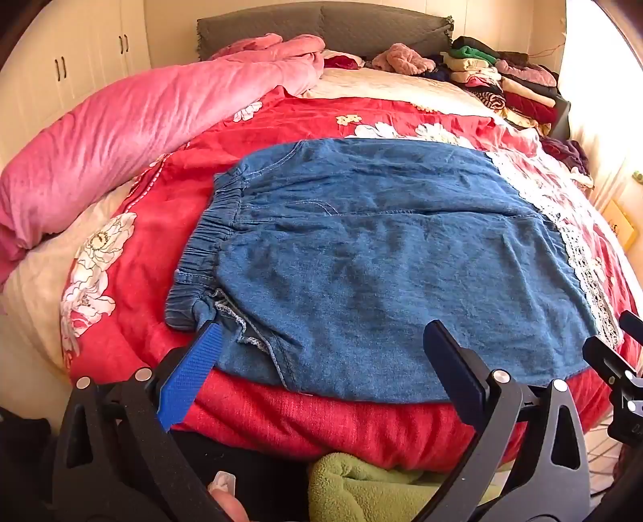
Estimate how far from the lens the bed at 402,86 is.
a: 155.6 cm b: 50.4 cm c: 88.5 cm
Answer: c
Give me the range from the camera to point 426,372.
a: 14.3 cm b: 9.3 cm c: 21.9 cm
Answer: a
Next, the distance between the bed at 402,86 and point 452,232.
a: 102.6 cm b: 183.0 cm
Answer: a
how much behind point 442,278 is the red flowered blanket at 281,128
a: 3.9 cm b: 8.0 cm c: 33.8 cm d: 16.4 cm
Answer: d
